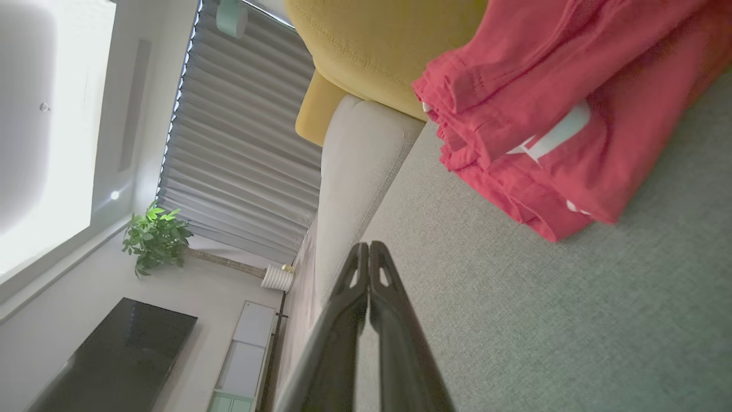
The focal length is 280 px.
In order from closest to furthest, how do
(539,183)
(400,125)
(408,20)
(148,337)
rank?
(539,183), (408,20), (400,125), (148,337)

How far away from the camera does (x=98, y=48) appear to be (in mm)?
2259

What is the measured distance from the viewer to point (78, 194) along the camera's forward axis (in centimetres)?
274.6

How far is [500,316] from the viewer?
17.6 centimetres

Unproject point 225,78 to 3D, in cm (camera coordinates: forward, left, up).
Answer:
(330.9, 167.9, 180.0)

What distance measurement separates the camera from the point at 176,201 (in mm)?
3897

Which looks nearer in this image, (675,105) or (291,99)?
(675,105)

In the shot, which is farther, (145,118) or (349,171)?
(145,118)

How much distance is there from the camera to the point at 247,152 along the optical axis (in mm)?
3714

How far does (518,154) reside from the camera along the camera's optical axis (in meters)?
0.20

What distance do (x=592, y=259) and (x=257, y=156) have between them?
4.06m

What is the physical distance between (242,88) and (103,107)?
1391 millimetres

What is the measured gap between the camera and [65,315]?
7.856 ft

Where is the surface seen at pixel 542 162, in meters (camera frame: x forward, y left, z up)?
(0.154, -0.098, 0.037)

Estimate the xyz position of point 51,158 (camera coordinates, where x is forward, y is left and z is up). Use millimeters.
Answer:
(2253, 2666, 603)

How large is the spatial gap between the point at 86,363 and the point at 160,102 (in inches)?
112.84

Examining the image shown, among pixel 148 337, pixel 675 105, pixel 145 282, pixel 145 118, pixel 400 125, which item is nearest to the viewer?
pixel 675 105

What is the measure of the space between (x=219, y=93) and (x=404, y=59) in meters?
3.68

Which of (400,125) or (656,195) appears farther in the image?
(400,125)

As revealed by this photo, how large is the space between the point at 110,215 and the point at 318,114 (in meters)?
3.04

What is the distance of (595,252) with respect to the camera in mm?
140

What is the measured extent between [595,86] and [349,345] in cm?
15.3

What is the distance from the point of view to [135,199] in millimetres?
3821
